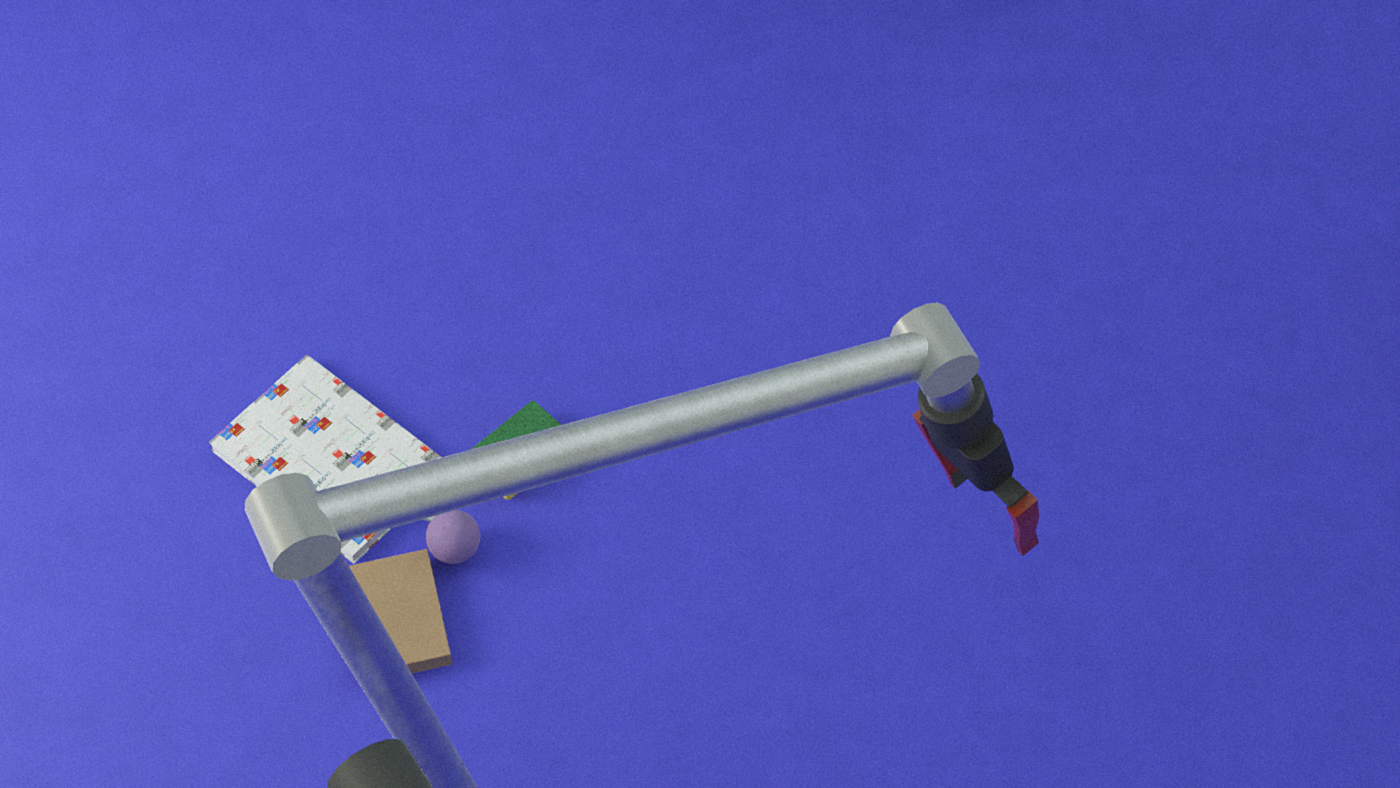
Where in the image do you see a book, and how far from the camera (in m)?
[318,437], 2.869 m

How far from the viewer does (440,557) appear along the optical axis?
2.77 m

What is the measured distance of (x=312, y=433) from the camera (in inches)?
113.07

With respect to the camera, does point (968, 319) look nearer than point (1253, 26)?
Yes

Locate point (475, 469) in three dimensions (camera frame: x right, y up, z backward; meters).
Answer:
(-0.165, -0.056, -1.958)

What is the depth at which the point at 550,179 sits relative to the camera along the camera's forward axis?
3.08 m

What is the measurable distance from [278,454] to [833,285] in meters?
0.64

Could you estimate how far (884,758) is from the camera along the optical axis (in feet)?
8.77

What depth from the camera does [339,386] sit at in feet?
9.53

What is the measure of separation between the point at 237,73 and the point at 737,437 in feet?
2.57

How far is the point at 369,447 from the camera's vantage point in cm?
286.1

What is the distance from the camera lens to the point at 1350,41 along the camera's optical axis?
316.8 centimetres

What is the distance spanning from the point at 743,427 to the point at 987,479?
0.30 meters

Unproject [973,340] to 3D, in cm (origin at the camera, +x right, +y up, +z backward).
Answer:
(30.2, 5.9, -294.4)

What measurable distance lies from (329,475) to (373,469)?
4.7 centimetres

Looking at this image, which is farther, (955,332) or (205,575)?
(205,575)

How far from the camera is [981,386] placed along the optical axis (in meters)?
2.23

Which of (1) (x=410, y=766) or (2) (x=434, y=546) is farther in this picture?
(2) (x=434, y=546)
